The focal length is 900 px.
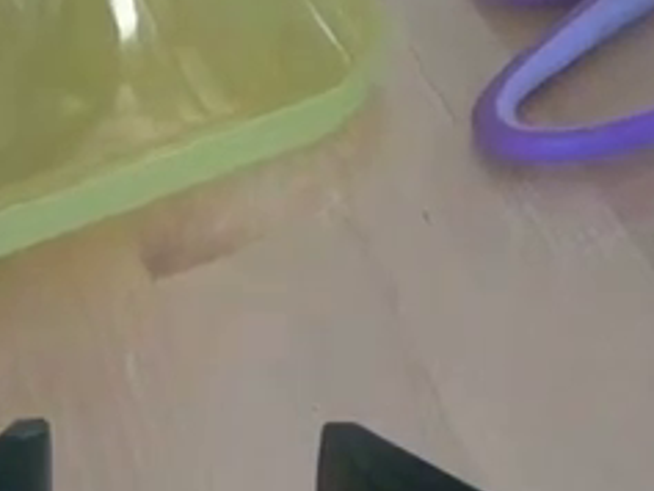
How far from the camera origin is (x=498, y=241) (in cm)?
20.1

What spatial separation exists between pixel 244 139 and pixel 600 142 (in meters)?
0.073

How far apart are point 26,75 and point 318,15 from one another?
80 mm

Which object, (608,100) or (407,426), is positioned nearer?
(407,426)

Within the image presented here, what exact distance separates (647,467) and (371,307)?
5.8 cm

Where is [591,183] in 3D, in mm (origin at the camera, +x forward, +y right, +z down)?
(207, 53, -12)

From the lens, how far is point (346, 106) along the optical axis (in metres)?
0.217

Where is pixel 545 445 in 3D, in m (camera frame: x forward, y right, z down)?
(0.176, 0.039, 0.037)

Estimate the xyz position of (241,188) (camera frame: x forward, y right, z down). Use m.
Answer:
(0.215, -0.021, -0.013)

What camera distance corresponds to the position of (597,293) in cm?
19.3

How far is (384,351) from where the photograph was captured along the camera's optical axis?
189 millimetres

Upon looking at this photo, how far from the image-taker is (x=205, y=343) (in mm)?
193

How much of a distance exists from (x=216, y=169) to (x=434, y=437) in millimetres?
78

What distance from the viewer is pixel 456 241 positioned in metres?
0.202

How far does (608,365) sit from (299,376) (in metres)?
0.058

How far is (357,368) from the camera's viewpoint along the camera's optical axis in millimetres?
187

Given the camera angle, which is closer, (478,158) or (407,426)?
(407,426)

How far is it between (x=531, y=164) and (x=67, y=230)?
10.4 cm

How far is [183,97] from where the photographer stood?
0.229 meters

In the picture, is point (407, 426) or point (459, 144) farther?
point (459, 144)

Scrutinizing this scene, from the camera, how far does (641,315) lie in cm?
19.0
